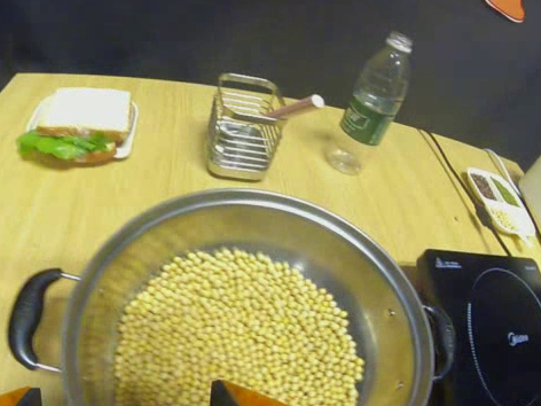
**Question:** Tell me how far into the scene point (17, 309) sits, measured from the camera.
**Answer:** 7.1 inches.

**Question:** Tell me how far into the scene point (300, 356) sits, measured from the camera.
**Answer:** 11.3 inches.

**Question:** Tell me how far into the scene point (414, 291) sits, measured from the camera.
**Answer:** 11.4 inches.

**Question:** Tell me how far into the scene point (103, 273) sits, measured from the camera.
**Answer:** 9.0 inches.

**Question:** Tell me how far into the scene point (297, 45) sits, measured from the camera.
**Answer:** 21.5 inches.

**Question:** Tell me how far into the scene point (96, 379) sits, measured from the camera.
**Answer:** 8.2 inches.

